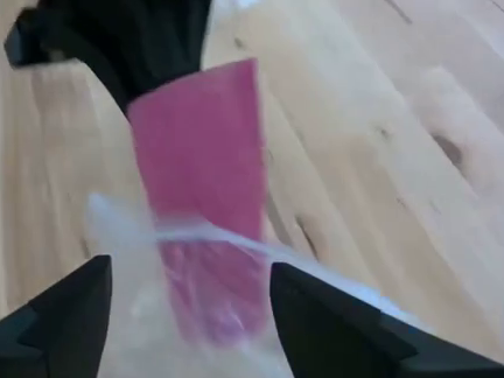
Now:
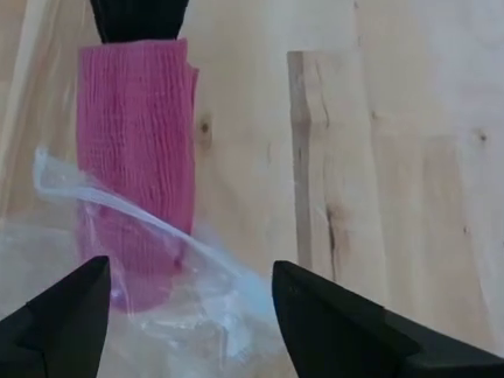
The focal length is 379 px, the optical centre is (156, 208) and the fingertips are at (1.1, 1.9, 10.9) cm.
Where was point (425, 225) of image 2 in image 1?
[373, 209]
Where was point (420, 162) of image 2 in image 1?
[350, 163]
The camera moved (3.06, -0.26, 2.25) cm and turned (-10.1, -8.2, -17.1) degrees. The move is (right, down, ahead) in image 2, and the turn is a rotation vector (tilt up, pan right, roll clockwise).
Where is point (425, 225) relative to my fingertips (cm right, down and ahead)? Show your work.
Match in image 1: (373, 209)
Lens distortion: small
With the camera's turn undone = (373, 209) rotated by (10.1, 8.2, 17.1) degrees = (450, 219)
Disparity in x = 450 − 425 = 25 px
Pixels from centre = 450 − 156 = 294 px
Depth = (focal length × move right − pixels from centre × move ahead) / disparity = (379 × 3.06 − 294 × 2.25) / 25 = (1159.74 − 661.5) / 25 = 498.24 / 25 = 19.9 cm
Right of the camera ≈ 14.3 cm
Down from the camera ≈ 0.9 cm
From the fingertips = (right, down, depth) − fingertips = (14.3, 0.9, 19.9) − (1.1, 1.9, 10.9) = (13.2, -1.0, 9.0) cm
Would the fingertips close on that exact spot? no
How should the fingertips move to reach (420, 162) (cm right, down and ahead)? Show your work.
Match in image 1: (350, 163)
Lens distortion: small
With the camera's turn undone = (350, 163) rotated by (10.1, 8.2, 17.1) degrees = (446, 163)
Disparity in x = 446 − 420 = 26 px
Pixels from centre = 446 − 156 = 290 px
Depth = (focal length × move right − pixels from centre × move ahead) / disparity = (379 × 3.06 − 290 × 2.25) / 26 = (1159.74 − 652.5) / 26 = 507.24 / 26 = 19.5 cm
Right of the camera ≈ 13.8 cm
Down from the camera ≈ -2.4 cm
From the fingertips = (right, down, depth) − fingertips = (13.8, -2.4, 19.5) − (1.1, 1.9, 10.9) = (12.7, -4.3, 8.6) cm
Would the fingertips close on that exact spot? no
